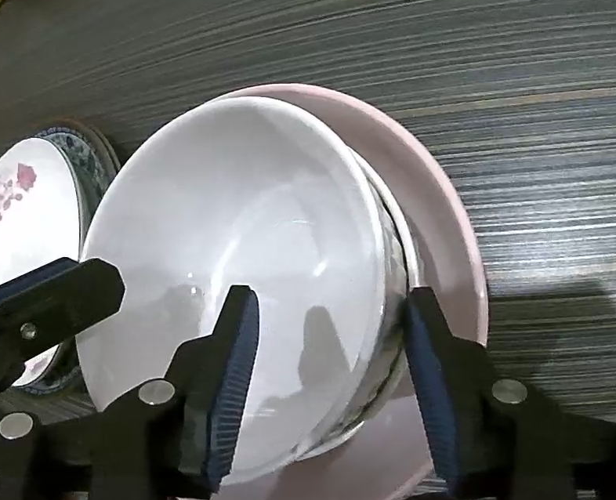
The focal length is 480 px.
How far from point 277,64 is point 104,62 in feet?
0.477

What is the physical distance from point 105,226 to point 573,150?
0.184m

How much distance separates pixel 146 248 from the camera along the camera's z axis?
0.566 ft

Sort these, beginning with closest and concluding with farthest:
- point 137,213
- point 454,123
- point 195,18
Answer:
point 137,213
point 454,123
point 195,18

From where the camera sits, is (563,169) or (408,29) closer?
(563,169)

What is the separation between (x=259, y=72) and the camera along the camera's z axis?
0.792ft

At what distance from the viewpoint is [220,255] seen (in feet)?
0.583

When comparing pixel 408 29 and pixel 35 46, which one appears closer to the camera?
pixel 408 29

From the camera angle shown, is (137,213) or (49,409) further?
(49,409)

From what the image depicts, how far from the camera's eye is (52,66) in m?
0.330

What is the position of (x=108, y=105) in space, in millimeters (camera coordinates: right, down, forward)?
(-132, -91, 291)

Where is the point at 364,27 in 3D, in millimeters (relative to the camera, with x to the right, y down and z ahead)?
(27, -108, 219)

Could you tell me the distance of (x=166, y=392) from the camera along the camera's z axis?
0.277ft

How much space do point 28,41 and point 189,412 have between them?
0.415 meters

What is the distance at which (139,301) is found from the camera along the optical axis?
0.564 feet

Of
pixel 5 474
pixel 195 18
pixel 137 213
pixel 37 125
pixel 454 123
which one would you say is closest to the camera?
pixel 5 474

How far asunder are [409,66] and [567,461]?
0.186 metres

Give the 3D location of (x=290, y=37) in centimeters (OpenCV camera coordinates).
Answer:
(-1.0, -11.0, 23.6)

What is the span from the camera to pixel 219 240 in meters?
0.176

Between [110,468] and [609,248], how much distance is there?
0.181 metres

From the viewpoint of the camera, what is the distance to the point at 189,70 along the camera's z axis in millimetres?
263

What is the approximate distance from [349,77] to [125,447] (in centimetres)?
19.4

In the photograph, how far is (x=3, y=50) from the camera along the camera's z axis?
0.378m
